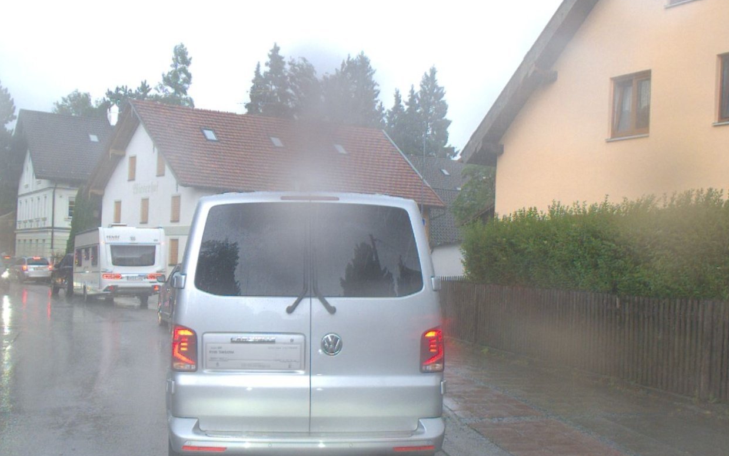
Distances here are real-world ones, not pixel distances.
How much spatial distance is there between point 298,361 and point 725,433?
439 cm

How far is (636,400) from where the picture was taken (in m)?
10.5

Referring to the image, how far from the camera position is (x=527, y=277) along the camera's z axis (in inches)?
596

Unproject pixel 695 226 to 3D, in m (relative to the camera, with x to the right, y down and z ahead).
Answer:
(3.55, -0.01, 10.49)

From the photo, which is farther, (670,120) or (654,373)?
(670,120)

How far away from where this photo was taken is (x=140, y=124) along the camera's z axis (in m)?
51.0

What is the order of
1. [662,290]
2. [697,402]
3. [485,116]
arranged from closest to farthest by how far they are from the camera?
[697,402] → [662,290] → [485,116]

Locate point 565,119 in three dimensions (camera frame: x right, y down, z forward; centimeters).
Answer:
(426, -219, 2070)

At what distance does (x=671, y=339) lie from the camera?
35.8 feet

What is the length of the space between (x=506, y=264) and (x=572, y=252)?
2.26m

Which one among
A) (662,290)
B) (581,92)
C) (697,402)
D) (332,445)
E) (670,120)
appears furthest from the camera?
(581,92)

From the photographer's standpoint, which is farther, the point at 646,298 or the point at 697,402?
the point at 646,298

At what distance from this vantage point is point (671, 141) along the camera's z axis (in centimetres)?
1822

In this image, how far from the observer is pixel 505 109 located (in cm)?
2163

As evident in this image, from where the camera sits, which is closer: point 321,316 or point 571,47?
point 321,316

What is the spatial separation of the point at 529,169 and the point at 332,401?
16.5m

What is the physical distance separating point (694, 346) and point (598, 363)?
6.99 feet

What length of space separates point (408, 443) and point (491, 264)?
1072 cm

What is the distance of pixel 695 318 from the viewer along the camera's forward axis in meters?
10.5

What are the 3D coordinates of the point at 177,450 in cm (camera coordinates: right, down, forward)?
(-113, 127, 562)

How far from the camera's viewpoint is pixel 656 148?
60.9ft

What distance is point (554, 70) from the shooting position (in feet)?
69.0

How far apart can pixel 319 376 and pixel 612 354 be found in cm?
712
